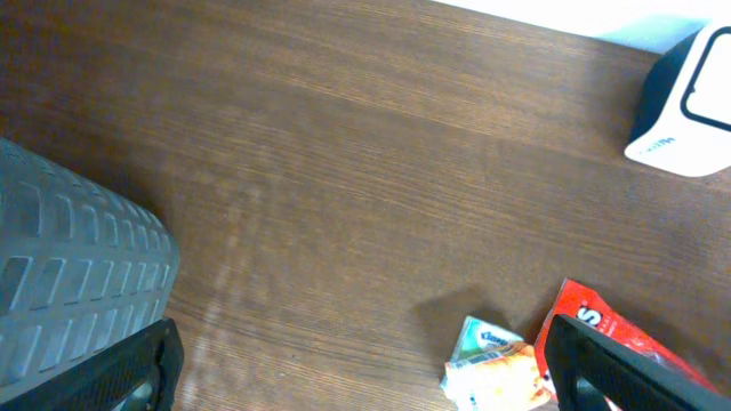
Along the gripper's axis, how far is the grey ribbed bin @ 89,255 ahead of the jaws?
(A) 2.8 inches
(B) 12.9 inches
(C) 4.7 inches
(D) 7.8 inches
(C) 4.7 inches
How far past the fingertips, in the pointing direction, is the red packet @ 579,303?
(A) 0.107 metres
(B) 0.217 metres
(B) 0.217 metres
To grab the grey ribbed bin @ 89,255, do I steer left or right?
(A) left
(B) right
(A) left
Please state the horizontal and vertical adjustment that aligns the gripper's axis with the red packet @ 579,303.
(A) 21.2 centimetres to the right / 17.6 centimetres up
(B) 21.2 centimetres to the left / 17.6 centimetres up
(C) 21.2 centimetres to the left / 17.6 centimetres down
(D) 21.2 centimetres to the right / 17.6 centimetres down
(D) 21.2 centimetres to the right / 17.6 centimetres down
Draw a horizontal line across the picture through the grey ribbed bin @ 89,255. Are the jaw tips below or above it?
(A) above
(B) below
(B) below
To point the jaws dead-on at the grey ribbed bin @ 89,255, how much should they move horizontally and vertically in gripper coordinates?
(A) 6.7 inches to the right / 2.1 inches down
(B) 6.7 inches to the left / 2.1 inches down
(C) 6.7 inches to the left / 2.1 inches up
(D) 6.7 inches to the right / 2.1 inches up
(B) 6.7 inches to the left / 2.1 inches down
